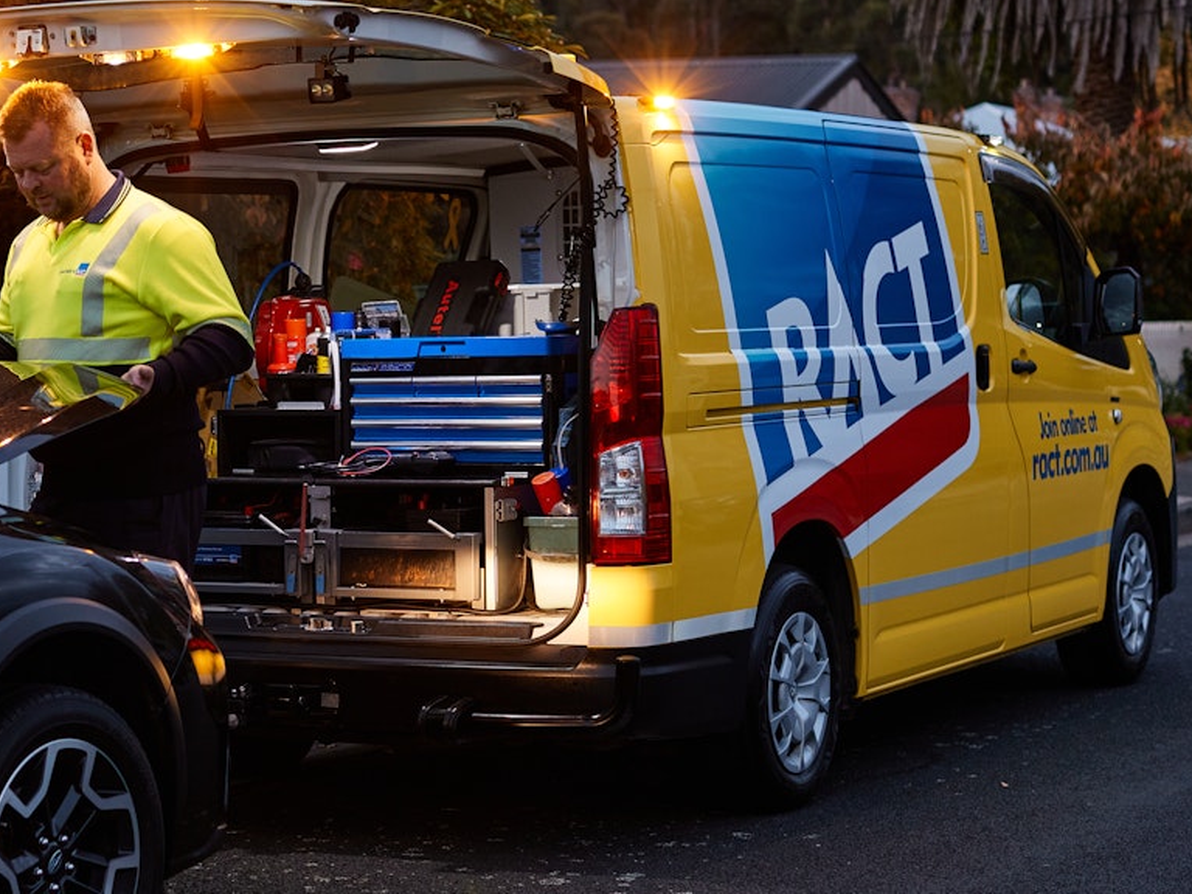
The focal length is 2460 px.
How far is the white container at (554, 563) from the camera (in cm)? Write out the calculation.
Endpoints: (552, 516), (552, 611)
Physical size ~ 25.1 cm
Apparent size = 611 - 516 = 95 px
Distance = focal length * physical size / apparent size = 2460 * 25.1 / 95 = 650.0 cm
